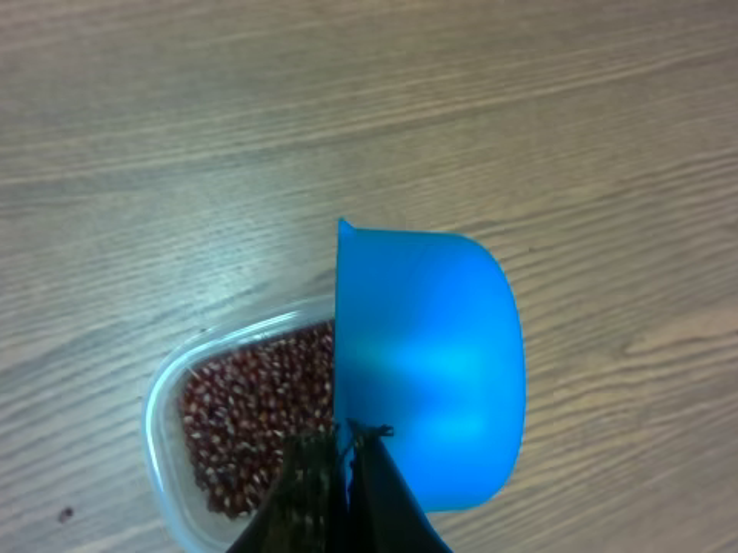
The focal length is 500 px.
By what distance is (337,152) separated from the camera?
13.67 inches

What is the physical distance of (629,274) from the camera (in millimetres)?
392

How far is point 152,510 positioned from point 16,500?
0.075m

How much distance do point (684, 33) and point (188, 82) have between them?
16.47 inches

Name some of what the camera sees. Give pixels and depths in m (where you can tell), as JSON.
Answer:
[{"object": "blue scoop", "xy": [426, 369], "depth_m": 0.104}, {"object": "clear tub", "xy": [165, 415]}]

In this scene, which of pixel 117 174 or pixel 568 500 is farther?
pixel 568 500

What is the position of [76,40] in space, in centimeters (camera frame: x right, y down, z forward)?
(-19.0, -15.3, 31.4)

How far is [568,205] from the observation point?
0.386 m

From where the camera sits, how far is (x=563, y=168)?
39.0cm

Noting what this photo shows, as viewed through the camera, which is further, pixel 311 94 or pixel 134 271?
pixel 311 94

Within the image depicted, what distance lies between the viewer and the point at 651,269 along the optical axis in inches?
15.63

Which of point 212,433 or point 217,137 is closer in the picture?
point 212,433

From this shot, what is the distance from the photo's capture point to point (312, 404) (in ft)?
0.969

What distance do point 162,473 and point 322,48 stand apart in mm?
292

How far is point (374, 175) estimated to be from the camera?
1.153ft

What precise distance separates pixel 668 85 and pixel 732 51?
8.2cm

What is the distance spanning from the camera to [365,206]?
1.138 ft

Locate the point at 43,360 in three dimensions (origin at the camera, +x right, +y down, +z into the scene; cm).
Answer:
(-19.2, 5.0, 28.7)
